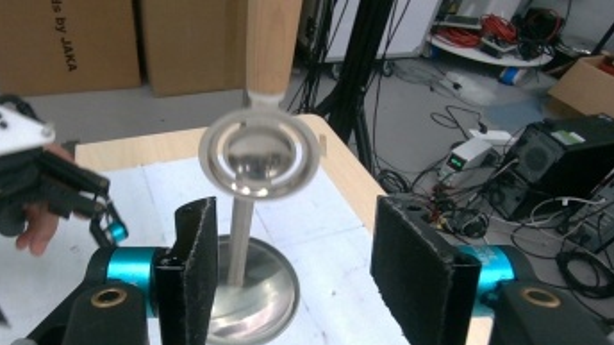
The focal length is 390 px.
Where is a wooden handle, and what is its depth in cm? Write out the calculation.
Position in the image: (266, 72)
Endpoints: (246, 45), (294, 48)
Span in the image = √((294 − 246)² + (48 − 45)²) = 48 px
True span ≈ 2.3 cm
Distance from the camera = focal length × true span / span in the image = 390 × 2.3 / 48 = 18.7 cm
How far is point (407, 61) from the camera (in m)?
2.44
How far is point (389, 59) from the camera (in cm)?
235.6
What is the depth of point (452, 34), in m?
2.39
